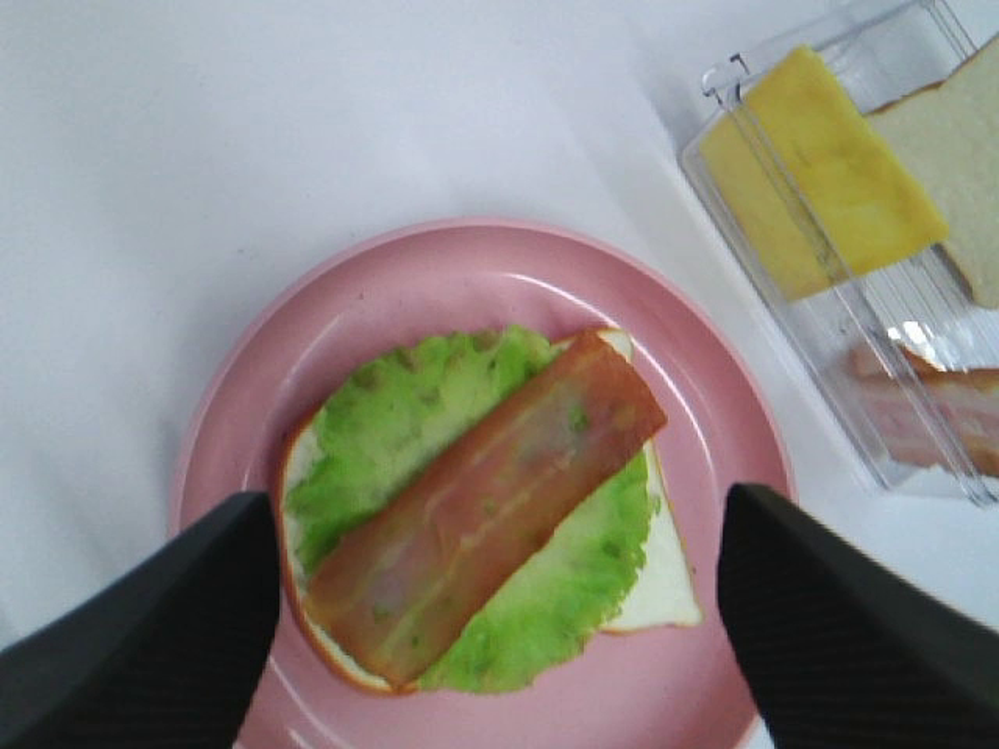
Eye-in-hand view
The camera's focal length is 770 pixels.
Is the bread slice near (942, 131) less than 0.1 meters away from the gripper tips or not? Yes or no?
Answer:
No
What left-right and up-down translation of the end effector aligns it with the bacon strip near (397, 592), leaving depth alone in metres? Roughly is fine. Reply in plain English.
Answer:
To aim the arm at the bacon strip near (397, 592), jog it 0.03 meters to the left and 0.08 meters down.
Quick one: lateral offset from the jaws to the plate near (657, 687) in metres? Roughly is fine. Reply in plain English.
Answer:
To be in line with the plate near (657, 687), the fingertips should slide 0.06 meters to the right.
